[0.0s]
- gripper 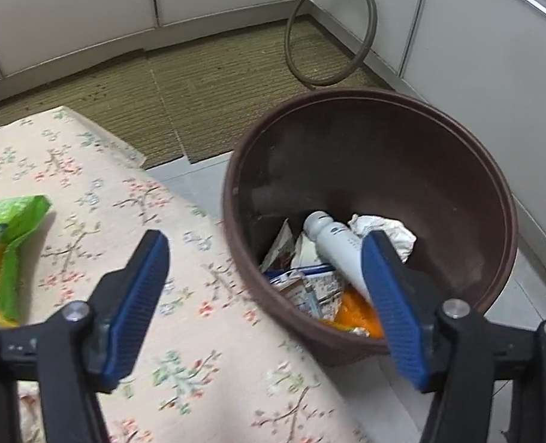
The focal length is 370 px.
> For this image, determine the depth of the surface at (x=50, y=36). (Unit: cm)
63.0 cm.
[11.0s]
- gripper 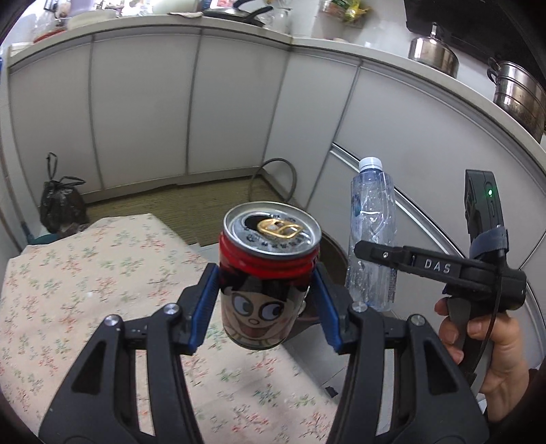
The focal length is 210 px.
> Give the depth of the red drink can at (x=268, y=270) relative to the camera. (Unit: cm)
9.2 cm.
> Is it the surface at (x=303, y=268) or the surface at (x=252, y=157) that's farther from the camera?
The surface at (x=252, y=157).
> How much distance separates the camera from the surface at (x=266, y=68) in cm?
74.6 cm.
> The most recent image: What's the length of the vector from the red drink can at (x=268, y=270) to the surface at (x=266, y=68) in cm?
92.3 cm.
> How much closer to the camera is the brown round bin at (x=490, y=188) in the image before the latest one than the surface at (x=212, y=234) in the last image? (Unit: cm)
48.6 cm.
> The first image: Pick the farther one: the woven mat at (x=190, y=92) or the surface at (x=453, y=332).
The woven mat at (x=190, y=92).
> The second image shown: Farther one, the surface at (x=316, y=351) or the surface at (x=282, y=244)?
The surface at (x=316, y=351).
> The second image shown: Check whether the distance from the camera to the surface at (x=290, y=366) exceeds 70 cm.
No.
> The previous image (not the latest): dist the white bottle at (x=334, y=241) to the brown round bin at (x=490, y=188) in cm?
20.4 cm.
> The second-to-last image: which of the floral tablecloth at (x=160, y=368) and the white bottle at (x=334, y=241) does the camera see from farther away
The white bottle.
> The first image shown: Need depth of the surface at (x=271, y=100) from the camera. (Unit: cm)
75.2 cm.
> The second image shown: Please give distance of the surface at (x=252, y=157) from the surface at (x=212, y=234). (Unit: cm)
47.4 cm.
